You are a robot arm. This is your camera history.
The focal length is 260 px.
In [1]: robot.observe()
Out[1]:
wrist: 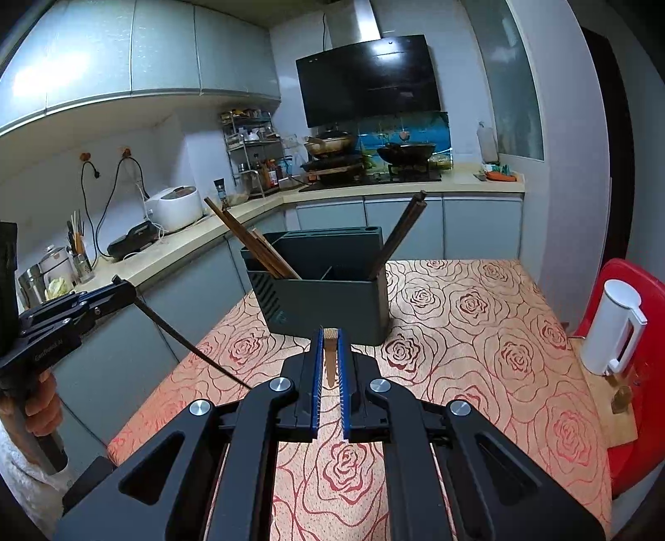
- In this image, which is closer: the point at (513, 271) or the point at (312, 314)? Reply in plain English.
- Between the point at (513, 271) and the point at (312, 314), the one that comes first in depth is the point at (312, 314).
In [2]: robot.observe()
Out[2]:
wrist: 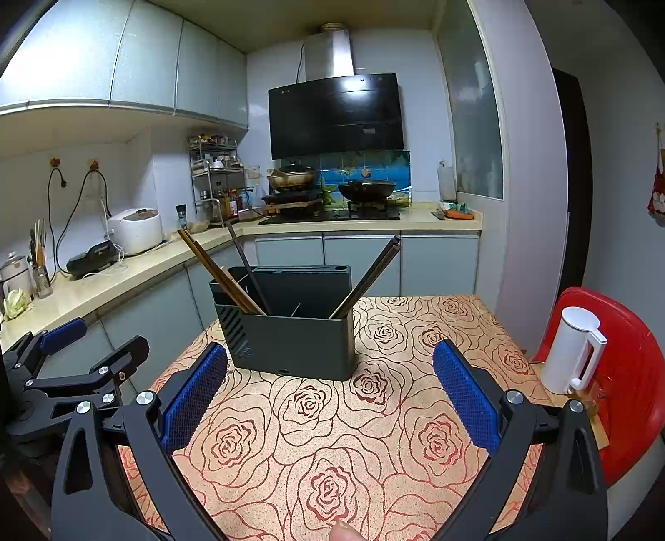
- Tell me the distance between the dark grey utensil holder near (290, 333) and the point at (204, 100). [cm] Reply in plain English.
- Going straight from the dark grey utensil holder near (290, 333) to the point at (204, 100) covers 149.4 cm.
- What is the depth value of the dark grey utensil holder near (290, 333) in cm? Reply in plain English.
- The dark grey utensil holder near (290, 333) is at a depth of 35.9 cm.
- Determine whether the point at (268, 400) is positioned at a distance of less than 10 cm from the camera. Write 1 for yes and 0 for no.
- 0
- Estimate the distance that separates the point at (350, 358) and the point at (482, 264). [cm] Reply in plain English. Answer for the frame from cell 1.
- From the point at (350, 358) to the point at (482, 264) it is 55.7 cm.
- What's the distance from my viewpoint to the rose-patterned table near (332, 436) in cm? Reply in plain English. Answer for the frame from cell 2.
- In camera coordinates, the rose-patterned table near (332, 436) has a depth of 27.4 cm.
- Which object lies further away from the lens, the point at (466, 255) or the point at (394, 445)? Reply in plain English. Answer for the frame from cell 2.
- For the point at (466, 255) versus the point at (394, 445), the deeper object is the point at (466, 255).
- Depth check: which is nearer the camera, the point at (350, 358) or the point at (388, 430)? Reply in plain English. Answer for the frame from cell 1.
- Checking the point at (350, 358) against the point at (388, 430), the one with less depth is the point at (388, 430).
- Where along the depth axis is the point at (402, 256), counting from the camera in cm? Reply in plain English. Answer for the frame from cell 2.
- From the lens, the point at (402, 256) is about 116.7 cm away.
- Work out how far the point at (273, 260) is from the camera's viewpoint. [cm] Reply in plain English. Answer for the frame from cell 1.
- Relative to the camera, the point at (273, 260) sits at a depth of 36.6 cm.
